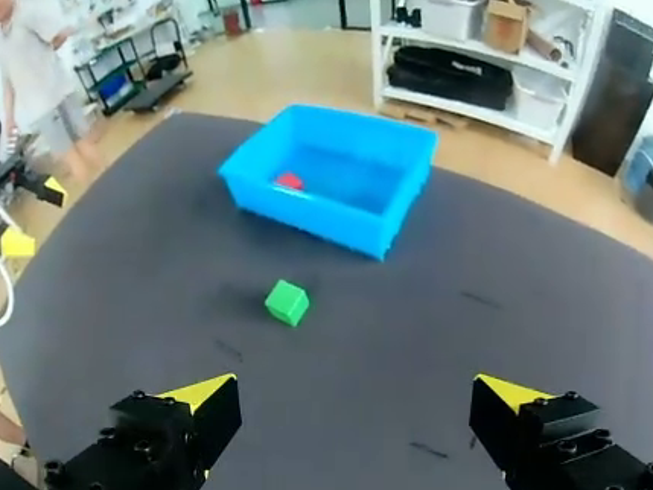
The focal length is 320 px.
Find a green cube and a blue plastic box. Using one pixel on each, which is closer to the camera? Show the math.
Green cube: at (286, 302), depth ≈ 30.5 cm
Blue plastic box: at (361, 166), depth ≈ 44.2 cm
Compare the depths: 30.5 < 44.2
Closer: green cube
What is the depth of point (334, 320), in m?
0.323
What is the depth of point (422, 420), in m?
0.266
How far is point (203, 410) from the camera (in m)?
0.072
